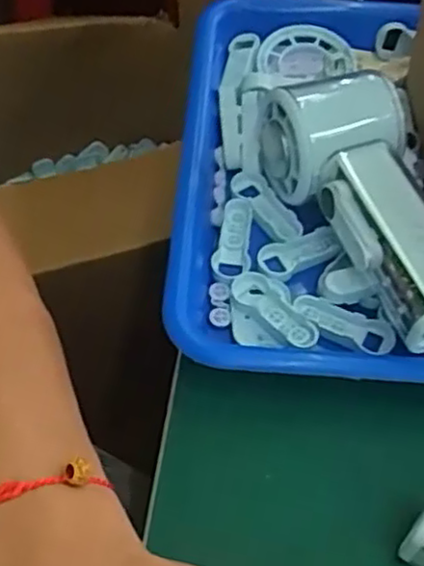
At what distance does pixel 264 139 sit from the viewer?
39.0cm

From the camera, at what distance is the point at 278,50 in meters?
0.441

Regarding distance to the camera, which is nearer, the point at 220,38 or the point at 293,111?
the point at 293,111

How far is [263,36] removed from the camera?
442 mm

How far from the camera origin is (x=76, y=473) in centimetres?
23.0

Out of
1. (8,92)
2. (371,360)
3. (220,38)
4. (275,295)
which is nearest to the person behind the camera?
(371,360)

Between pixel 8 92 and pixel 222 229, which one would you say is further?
pixel 8 92

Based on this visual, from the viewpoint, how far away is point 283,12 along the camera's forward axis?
1.442 feet

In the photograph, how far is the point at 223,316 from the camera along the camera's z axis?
34.4 cm

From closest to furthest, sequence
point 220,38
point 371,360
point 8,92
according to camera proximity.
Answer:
point 371,360
point 220,38
point 8,92

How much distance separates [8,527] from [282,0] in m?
0.351

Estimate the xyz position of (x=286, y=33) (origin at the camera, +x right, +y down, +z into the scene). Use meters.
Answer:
(0.044, -0.148, 0.438)

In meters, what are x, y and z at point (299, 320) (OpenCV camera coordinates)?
(0.042, 0.018, 0.334)

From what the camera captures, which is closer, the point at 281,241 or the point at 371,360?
the point at 371,360

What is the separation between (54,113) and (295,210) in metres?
0.596

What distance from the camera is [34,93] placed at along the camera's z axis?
2.831 feet

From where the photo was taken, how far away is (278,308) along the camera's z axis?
13.36 inches

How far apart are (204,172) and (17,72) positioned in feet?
1.761

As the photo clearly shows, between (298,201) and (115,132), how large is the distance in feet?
1.992

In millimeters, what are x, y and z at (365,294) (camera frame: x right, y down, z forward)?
(74, 6, 340)

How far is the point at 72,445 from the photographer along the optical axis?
0.248 meters

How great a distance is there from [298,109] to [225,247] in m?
0.076
